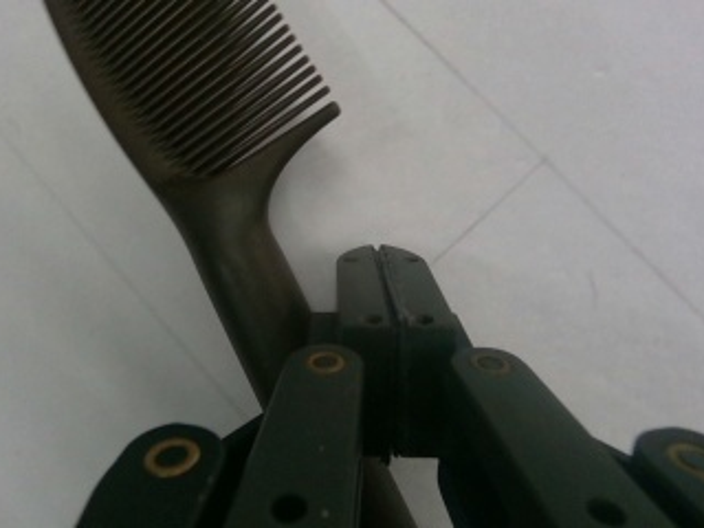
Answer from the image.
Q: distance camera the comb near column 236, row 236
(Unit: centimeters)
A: That's 8.8 cm.
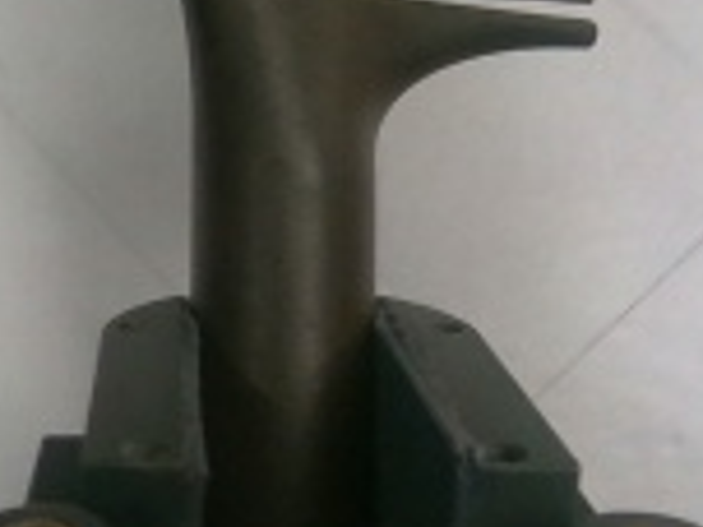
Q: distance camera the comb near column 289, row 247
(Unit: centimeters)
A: That's 8.5 cm.
